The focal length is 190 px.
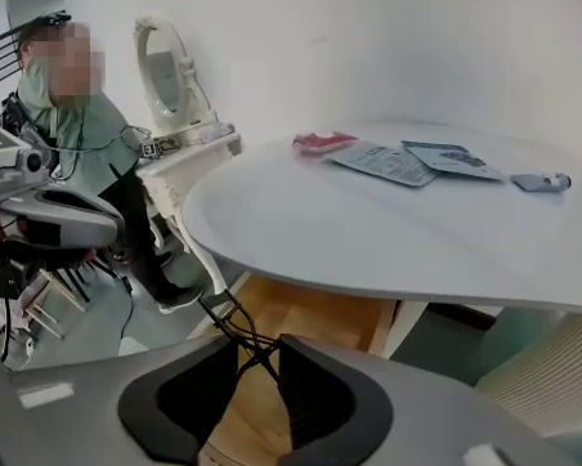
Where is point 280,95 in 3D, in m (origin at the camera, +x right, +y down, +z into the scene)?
(-0.027, -0.496, 0.632)

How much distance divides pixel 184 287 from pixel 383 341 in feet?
4.19

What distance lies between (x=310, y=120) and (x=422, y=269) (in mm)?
664

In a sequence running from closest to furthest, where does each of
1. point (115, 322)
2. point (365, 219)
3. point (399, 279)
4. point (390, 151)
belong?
point (399, 279) → point (365, 219) → point (390, 151) → point (115, 322)

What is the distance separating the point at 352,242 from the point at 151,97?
1.54 m

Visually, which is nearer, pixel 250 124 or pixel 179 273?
pixel 250 124

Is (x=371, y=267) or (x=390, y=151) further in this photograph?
(x=390, y=151)

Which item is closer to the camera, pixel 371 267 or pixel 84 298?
pixel 371 267

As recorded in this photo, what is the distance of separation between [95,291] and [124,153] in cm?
153.8

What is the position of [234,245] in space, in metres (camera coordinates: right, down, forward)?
(-0.050, 0.011, 0.168)

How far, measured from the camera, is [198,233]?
19.3cm

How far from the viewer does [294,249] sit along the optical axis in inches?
5.98

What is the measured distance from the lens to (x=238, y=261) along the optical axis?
0.489 ft

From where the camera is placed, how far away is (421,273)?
0.372 feet

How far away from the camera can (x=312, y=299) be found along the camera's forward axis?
0.36 meters

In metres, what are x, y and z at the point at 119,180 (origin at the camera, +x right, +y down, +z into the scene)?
(-0.718, -0.238, 0.630)

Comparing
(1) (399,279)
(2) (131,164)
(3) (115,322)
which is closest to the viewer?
(1) (399,279)

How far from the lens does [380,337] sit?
0.20m

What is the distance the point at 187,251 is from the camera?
142.1 cm

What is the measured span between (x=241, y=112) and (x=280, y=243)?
2.702ft

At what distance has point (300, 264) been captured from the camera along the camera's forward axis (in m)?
0.14

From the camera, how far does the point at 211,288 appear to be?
3.618 ft

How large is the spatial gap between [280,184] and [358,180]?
99 mm
